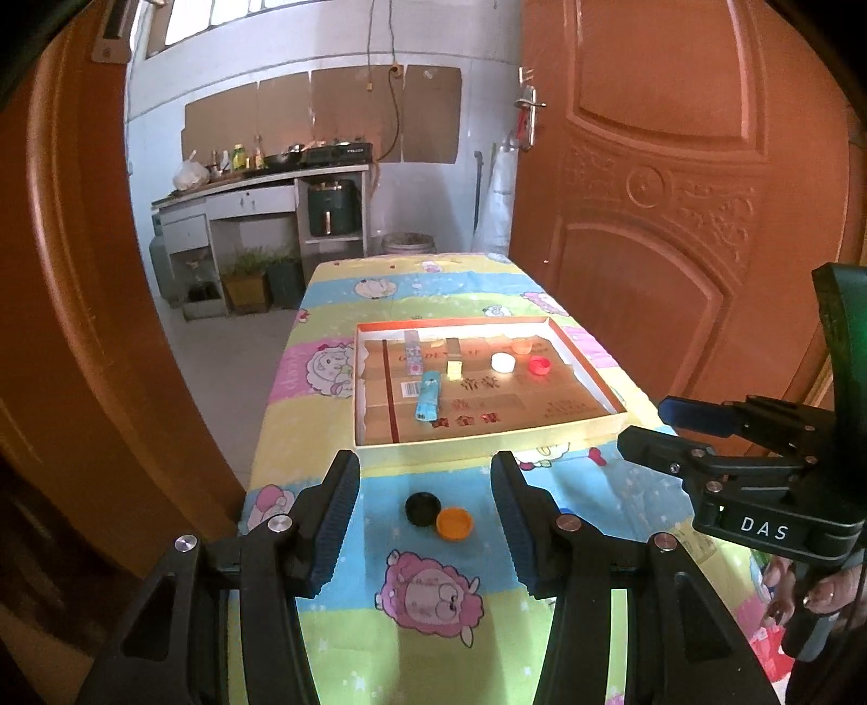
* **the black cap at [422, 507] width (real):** 29 mm
